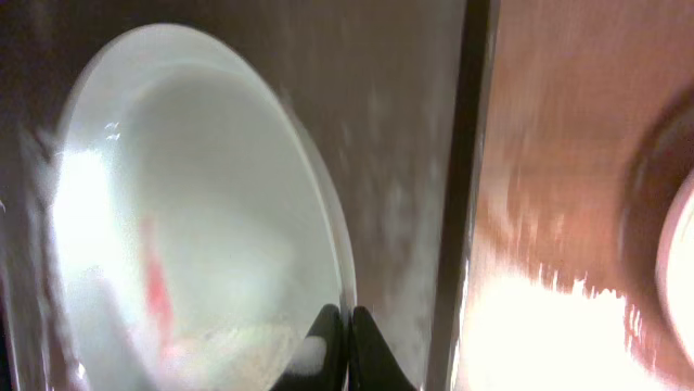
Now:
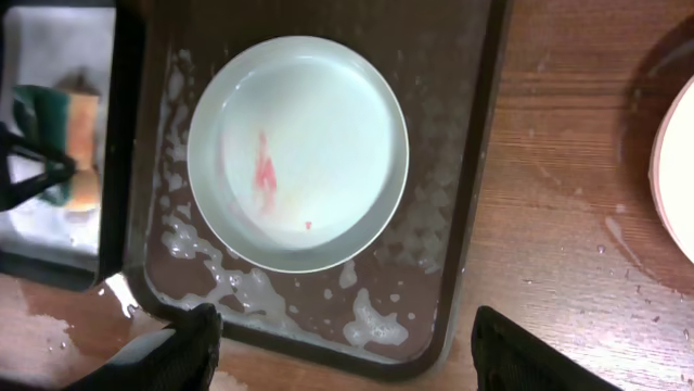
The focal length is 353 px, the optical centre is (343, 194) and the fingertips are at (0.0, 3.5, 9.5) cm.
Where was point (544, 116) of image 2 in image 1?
[533, 201]
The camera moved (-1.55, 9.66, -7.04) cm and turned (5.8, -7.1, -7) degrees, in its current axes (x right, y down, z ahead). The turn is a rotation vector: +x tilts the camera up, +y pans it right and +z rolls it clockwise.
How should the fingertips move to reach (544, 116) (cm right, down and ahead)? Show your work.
Same point in image 1: (533, 201)
Lens distortion: small
Corrected for the turn = (533, 201) rotated by (-5.8, 7.1, 7) degrees = (591, 267)
Shift in y = 267 − 116 = 151 px
Pixels from centre = 267 − 194 = 73 px
Depth = (focal length × move down − pixels from centre × move ahead) / shift = (353 × 9.66 − 73 × (-7.04)) / 151 = (3409.98 − (-513.92)) / 151 = 3923.9 / 151 = 26.0 cm
Right of the camera ≈ 15.0 cm
Down from the camera ≈ -5.7 cm
From the fingertips = (right, down, depth) − fingertips = (15.0, -5.7, 26.0) − (0.0, 3.5, 9.5) = (15.0, -9.2, 16.5) cm
Between the fingers? no
